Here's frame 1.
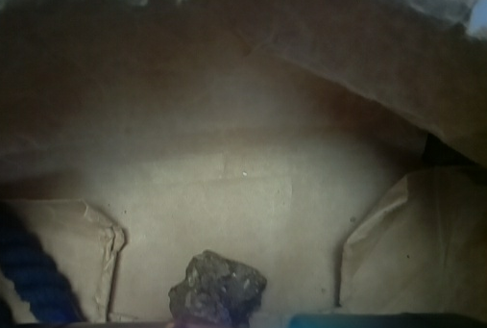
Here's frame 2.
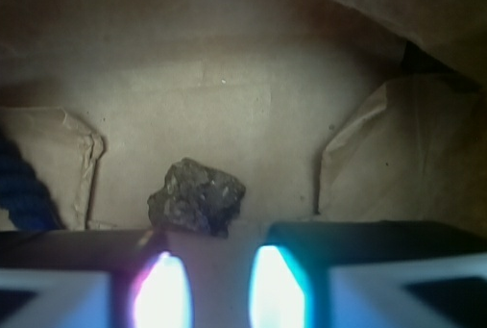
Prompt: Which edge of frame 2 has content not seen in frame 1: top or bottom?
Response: bottom

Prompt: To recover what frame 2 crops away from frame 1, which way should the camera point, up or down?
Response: up

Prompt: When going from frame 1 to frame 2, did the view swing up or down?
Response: down

